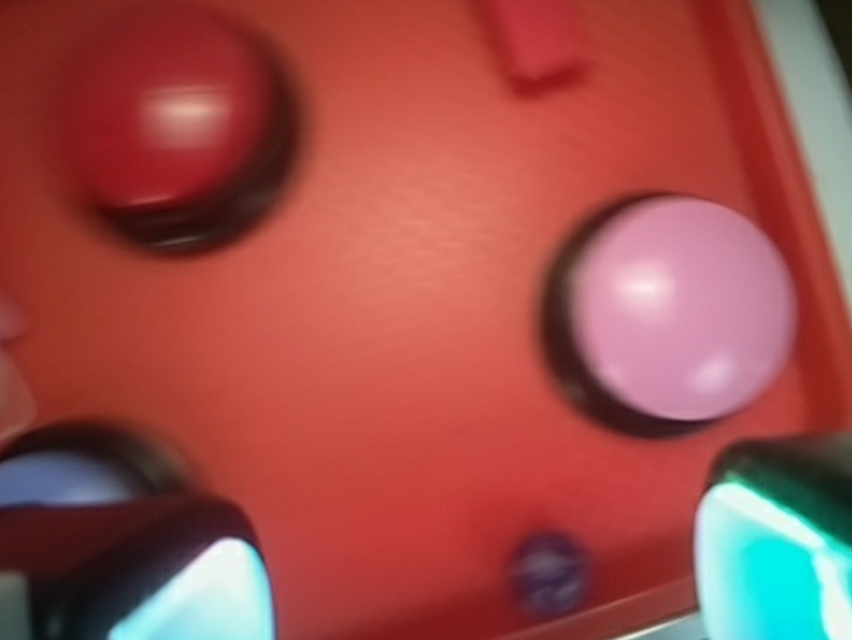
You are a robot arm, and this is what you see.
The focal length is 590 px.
[request] how far away is the pink button located at (x=683, y=294) from the camera in this shot
In inches, please. A rough figure will do. Number only.
[reply] 8
[request] Width across the pink button located at (x=683, y=294), please. In inches, please. A rough figure will do. Number only.
[reply] 3
